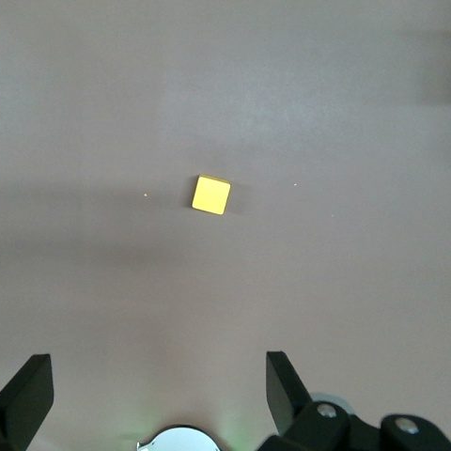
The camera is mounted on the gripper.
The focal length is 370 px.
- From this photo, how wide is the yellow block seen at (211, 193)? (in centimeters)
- Probably around 4.9 cm.
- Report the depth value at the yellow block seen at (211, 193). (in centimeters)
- I'd estimate 56.1 cm.
